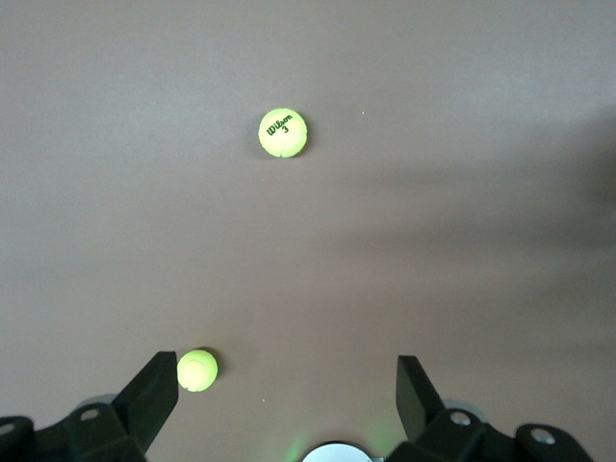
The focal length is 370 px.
[INFO] the surface at (38,317) distance to camera: 64.8 centimeters.
[INFO] the surface at (219,255) camera range: 61.8 centimeters.
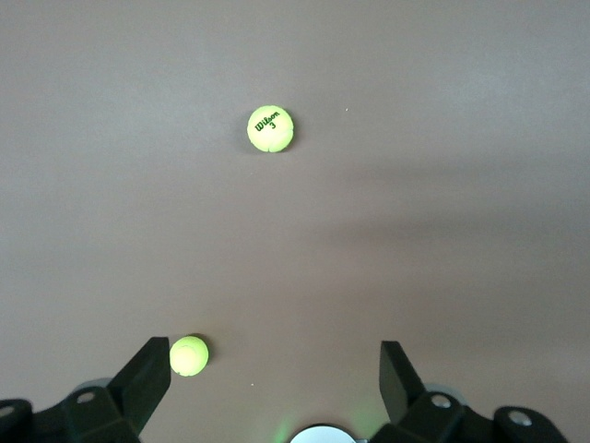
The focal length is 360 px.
[INFO] the surface at (245,206) distance to camera: 60.4 centimeters.
[INFO] the surface at (362,54) camera range: 54.5 centimeters.
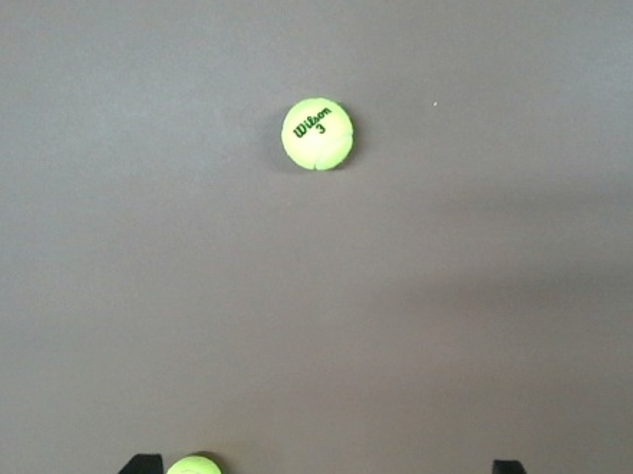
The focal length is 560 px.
[INFO] the surface at (416,473) distance to camera: 64.1 centimeters.
[INFO] the surface at (164,154) camera range: 60.8 centimeters.
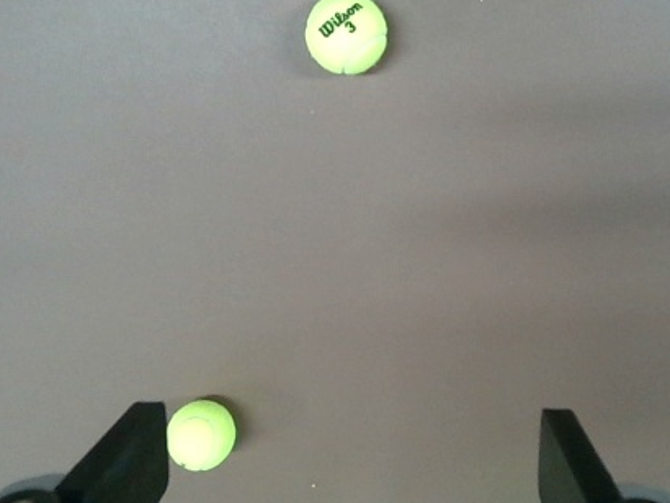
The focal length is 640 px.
[INFO] the surface at (111,265) distance to camera: 65.4 centimeters.
[INFO] the surface at (580,489) camera range: 11.6 centimeters.
